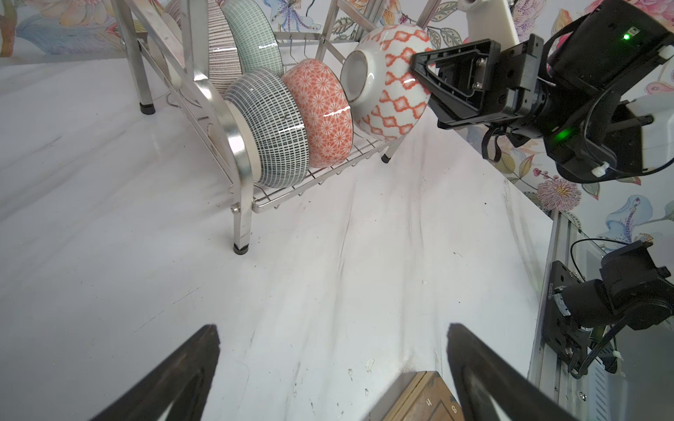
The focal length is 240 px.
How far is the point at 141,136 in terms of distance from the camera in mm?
298

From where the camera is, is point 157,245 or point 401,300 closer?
point 157,245

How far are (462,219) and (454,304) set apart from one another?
6.75 inches

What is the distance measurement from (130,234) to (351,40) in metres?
0.778

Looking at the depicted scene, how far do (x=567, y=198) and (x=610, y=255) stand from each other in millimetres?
288

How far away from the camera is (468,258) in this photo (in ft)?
1.313

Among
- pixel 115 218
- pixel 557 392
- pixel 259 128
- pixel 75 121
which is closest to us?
pixel 259 128

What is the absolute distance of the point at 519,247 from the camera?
1.543 feet

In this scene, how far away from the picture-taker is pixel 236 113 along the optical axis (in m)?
0.195

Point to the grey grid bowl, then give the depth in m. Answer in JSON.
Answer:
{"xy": [269, 127], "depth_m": 0.196}

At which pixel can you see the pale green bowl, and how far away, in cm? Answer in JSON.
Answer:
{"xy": [251, 39], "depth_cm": 25.9}

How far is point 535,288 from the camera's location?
424 mm

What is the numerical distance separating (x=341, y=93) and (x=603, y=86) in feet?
0.825

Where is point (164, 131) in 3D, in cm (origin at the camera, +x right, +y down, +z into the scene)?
(-22.6, -9.2, 31.4)

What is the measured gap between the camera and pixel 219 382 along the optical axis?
0.204m

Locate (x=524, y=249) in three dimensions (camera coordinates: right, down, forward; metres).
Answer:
(0.385, 0.084, 0.475)

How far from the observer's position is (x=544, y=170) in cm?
60.2

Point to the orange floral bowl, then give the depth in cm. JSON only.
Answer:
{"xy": [320, 113], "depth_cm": 23.0}

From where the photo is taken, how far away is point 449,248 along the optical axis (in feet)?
1.298
